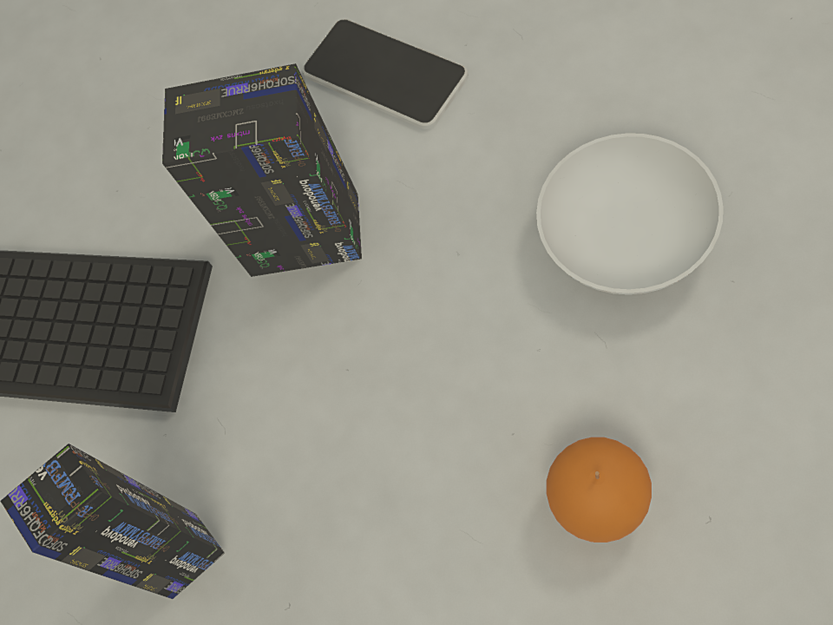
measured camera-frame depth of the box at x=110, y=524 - 58.3cm
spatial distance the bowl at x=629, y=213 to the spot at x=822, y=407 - 20.4cm
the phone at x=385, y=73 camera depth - 86.6cm
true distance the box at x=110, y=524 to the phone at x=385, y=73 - 46.8cm
